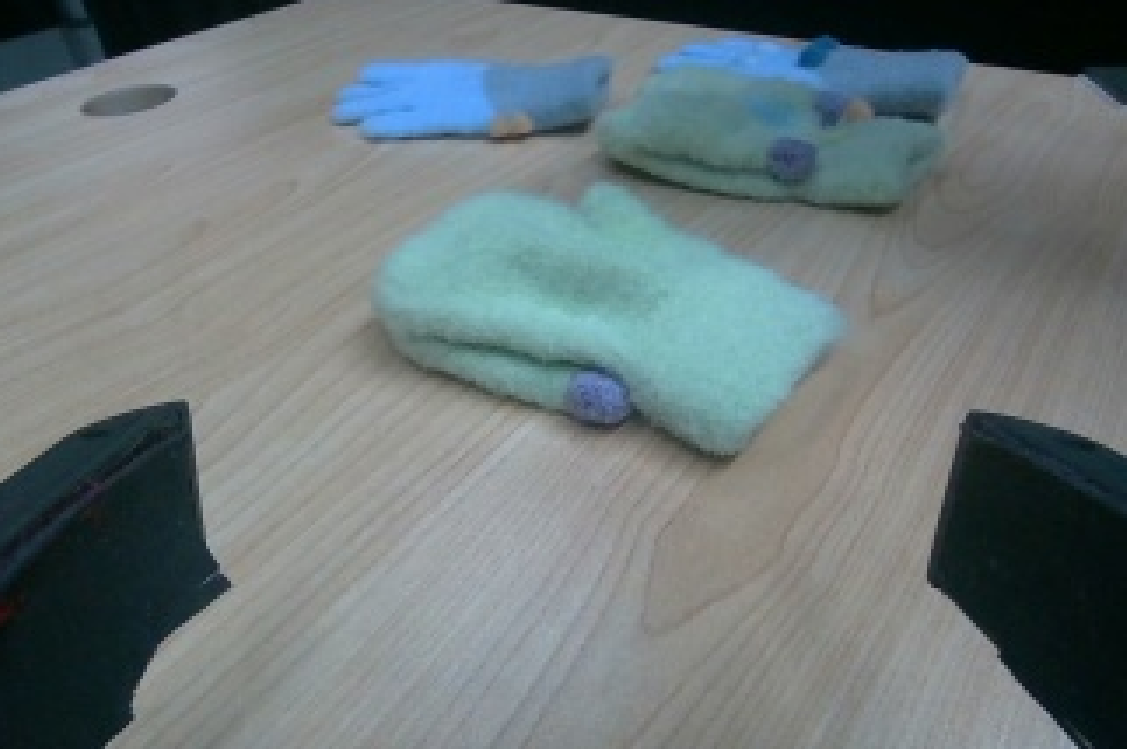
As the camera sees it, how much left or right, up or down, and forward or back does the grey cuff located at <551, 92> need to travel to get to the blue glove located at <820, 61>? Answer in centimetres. right: 12.6 / up: 2.4 / forward: 2.2
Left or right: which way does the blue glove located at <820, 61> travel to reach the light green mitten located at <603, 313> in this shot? left
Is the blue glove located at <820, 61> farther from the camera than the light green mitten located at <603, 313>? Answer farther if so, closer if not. farther
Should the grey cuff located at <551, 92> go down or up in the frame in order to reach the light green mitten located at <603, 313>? down
